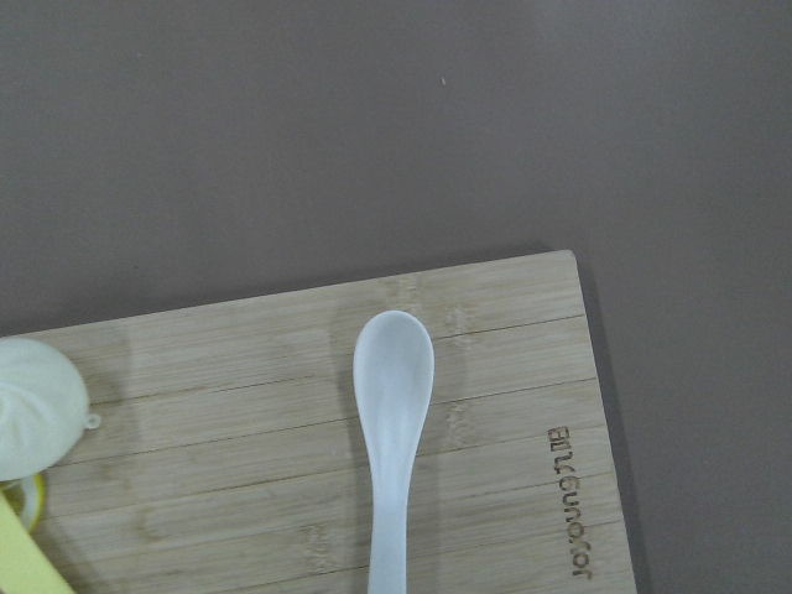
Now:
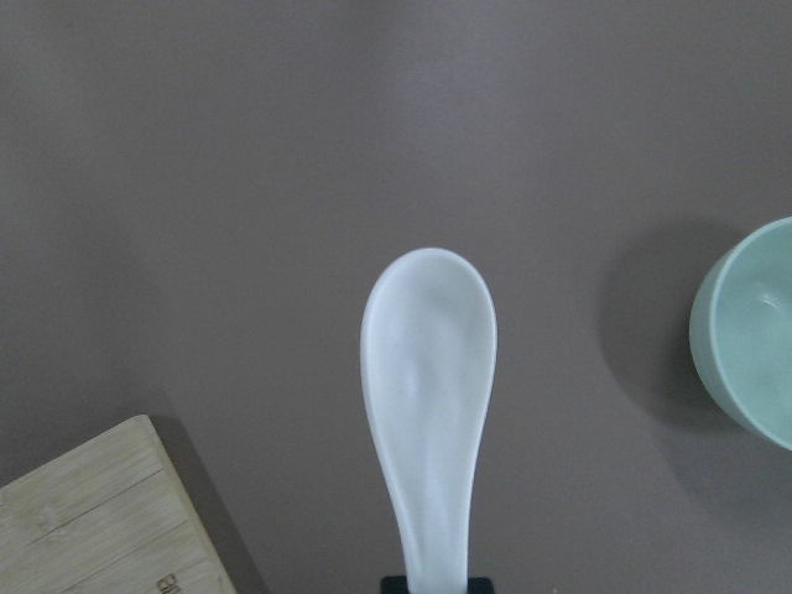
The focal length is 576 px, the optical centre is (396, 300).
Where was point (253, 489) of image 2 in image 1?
[650, 373]
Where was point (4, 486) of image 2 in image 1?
[421, 271]
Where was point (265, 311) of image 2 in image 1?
[713, 191]
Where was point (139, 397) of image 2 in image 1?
[559, 234]
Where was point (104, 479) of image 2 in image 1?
[523, 302]
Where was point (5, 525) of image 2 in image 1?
[412, 311]
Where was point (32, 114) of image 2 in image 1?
out of view
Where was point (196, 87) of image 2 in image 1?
out of view
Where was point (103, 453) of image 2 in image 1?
[529, 275]
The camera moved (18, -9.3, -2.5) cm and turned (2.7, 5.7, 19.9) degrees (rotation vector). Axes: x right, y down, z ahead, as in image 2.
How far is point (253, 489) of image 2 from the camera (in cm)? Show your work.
Same point in image 1: (650, 373)
Lens distortion: small
Without the rotation = (650, 373) rotated by (-2.7, -5.7, -19.9) degrees = (600, 319)
Parallax in x = 600 - 253 = 347 px
Pixels from centre = 600 - 396 = 204 px
Depth = (focal length × move right - pixels from centre × move ahead) / parallax = (576 × 18 - 204 × (-2.5)) / 347 = (10368 - (-510)) / 347 = 10878 / 347 = 31.3 cm
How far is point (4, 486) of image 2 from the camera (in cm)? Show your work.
Same point in image 1: (421, 271)
Lens distortion: small
Without the rotation = (421, 271) rotated by (-2.7, -5.7, -19.9) degrees = (358, 301)
Parallax in x = 358 - 4 = 354 px
Pixels from centre = 358 - 396 = -38 px
Depth = (focal length × move right - pixels from centre × move ahead) / parallax = (576 × 18 - (-38) × (-2.5)) / 354 = (10368 - 95) / 354 = 10273 / 354 = 29.0 cm
